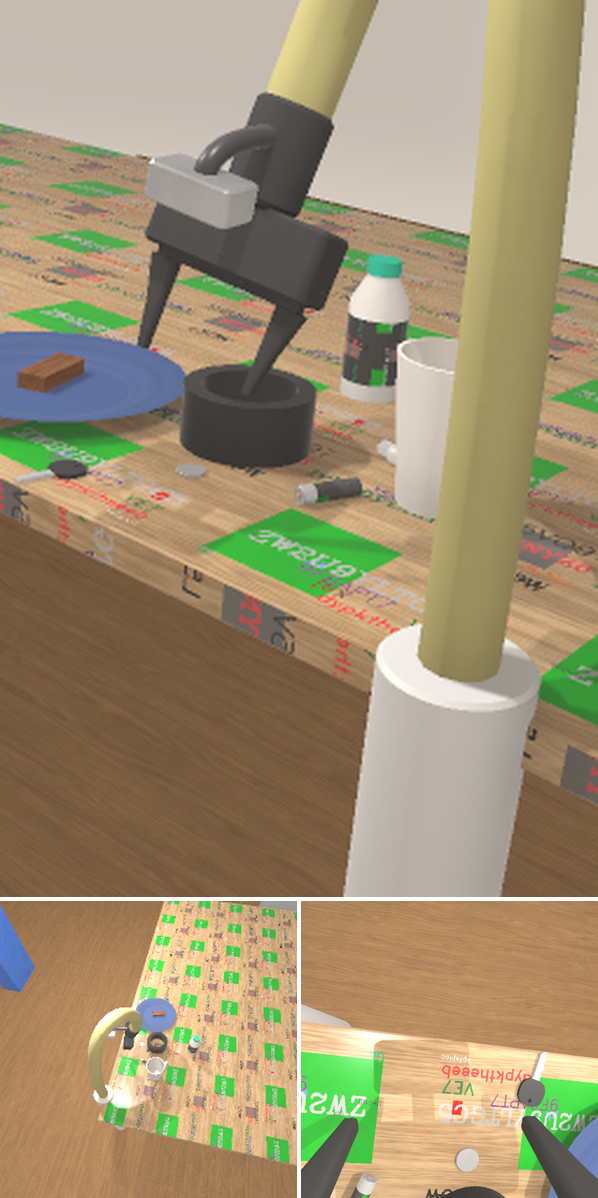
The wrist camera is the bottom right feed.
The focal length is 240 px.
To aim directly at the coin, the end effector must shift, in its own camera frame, down.
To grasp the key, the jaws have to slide right.
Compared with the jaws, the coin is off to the right.
